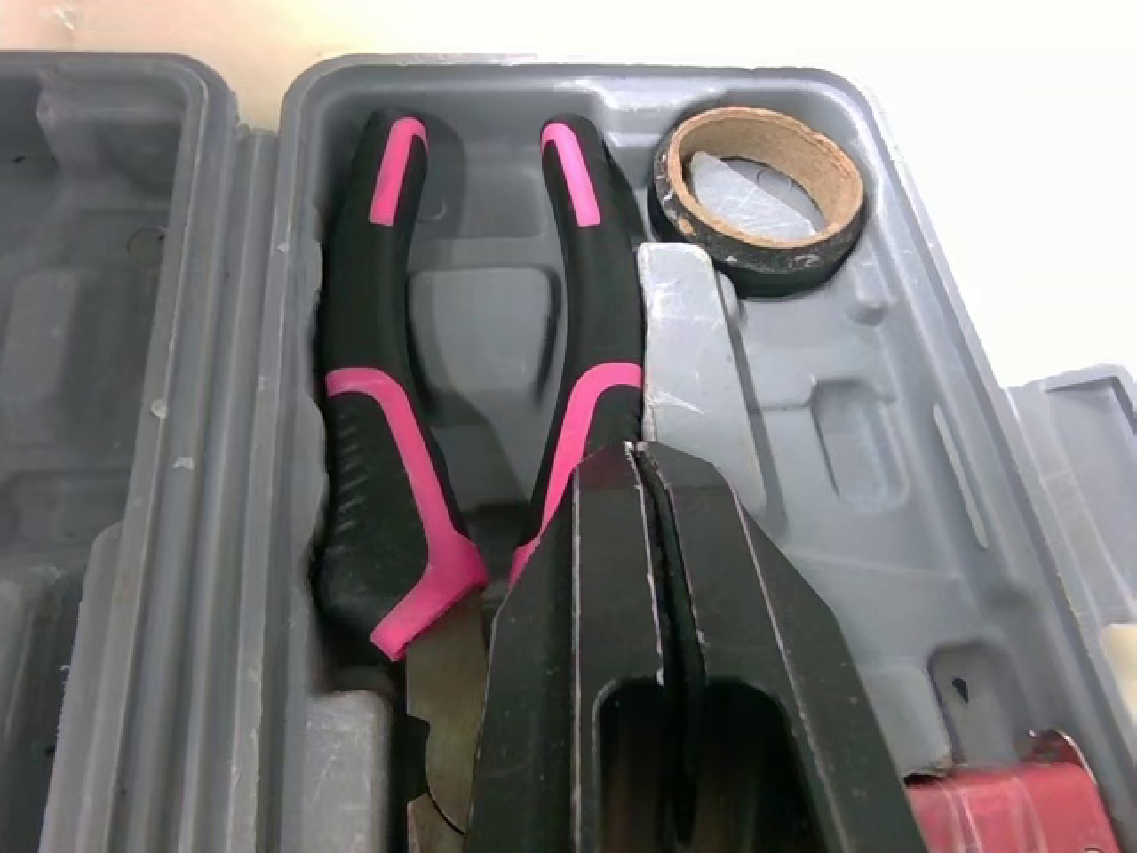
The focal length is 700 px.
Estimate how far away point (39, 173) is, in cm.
11.9
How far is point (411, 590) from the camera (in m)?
0.09
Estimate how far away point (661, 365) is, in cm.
10.8
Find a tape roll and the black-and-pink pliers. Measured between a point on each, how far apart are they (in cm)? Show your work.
Tape roll: at (768, 267), depth ≈ 12.1 cm
Black-and-pink pliers: at (400, 573), depth ≈ 8.7 cm
Gap across the image ≈ 7.2 cm
Depth gap = 12.1 - 8.7 = 3.4 cm
Total distance = √(gap across the image² + depth gap²) = √(7.2² + 3.4²) = 8.0 cm
